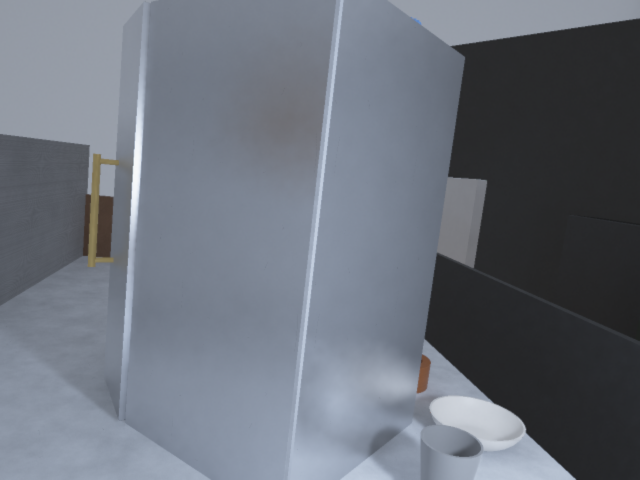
Please compare the bowl at 479,420 and point 378,139 and say which is nearer to the camera. Answer in a sentence.
Answer: Depth-wise, of the bowl at 479,420 and point 378,139, the nearer is point 378,139.
What's the depth to point 134,328? Answer in a sentence.
Answer: From the lens, point 134,328 is about 26.1 inches away.
How far from the camera would you say point 426,446 is? Answer in a sentence.
Answer: Point 426,446 lies at roughly 22.2 inches from the camera.
Which sits in front relative to the camera, point 511,78 or point 372,450? Answer in a sentence.
Answer: Looking at point 511,78 and point 372,450, the camera sits closer to point 372,450.
